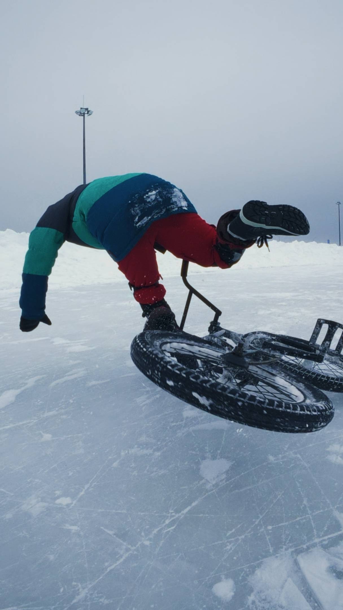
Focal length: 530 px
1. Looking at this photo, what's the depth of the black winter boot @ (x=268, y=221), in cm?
193.0cm.
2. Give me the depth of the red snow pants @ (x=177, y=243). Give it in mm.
2419mm.
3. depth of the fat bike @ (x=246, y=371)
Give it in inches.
74.5in.
